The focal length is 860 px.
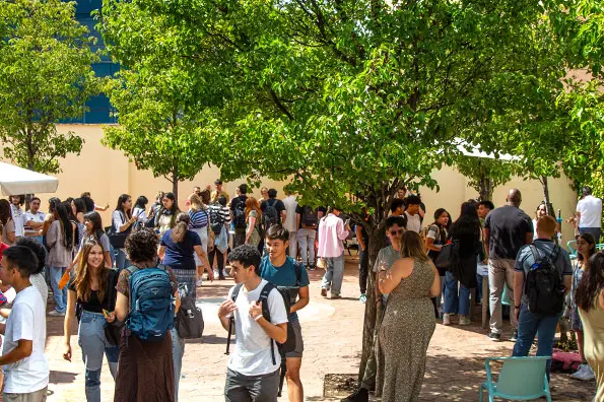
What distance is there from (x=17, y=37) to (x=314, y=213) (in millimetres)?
8284

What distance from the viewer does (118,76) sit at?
950 inches

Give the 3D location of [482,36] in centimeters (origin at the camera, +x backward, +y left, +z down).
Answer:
(-799, -166, -152)

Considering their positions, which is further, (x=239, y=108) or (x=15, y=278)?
(x=239, y=108)

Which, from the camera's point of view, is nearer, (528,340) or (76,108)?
(528,340)

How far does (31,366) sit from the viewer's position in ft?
18.4

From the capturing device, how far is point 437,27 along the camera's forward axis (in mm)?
7895

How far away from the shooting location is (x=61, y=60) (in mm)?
19208

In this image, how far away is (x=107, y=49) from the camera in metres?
9.08

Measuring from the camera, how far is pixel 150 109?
1876 centimetres

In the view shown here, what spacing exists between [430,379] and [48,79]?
12612 millimetres

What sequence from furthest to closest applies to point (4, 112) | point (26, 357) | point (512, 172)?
point (4, 112) > point (512, 172) > point (26, 357)

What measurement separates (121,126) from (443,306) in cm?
1090

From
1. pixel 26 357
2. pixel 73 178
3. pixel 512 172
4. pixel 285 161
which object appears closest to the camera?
pixel 26 357

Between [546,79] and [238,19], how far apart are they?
309cm

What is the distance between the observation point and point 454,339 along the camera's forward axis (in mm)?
11847

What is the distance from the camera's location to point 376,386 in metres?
8.80

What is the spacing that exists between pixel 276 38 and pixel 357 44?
0.85 meters

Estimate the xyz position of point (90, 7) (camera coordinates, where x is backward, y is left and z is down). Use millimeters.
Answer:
(-34604, 8580, -7856)

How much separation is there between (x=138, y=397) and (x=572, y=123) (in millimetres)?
4456

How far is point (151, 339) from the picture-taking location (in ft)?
20.7

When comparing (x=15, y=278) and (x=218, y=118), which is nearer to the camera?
(x=15, y=278)

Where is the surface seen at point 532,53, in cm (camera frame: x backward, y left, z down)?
(-876, -232, -149)
